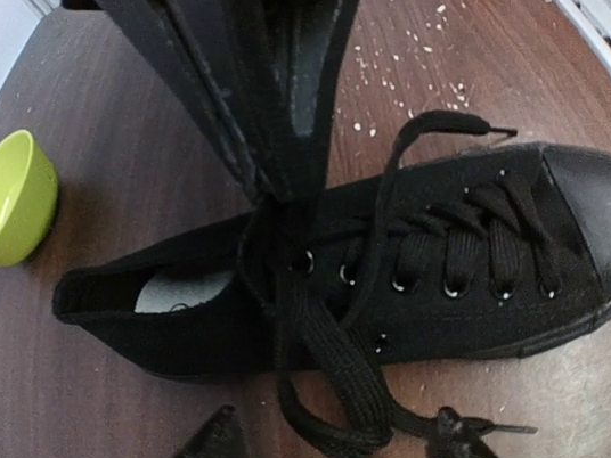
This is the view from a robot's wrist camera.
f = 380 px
The green bowl near [9, 214] doesn't move, so does the black shoe near [506, 251] have to travel farther from the camera or closer to the camera to get to it?
=> Farther.
Which horizontal direction in the frame leads the green bowl near [9, 214] to the black shoe near [506, 251]?
=> Right.
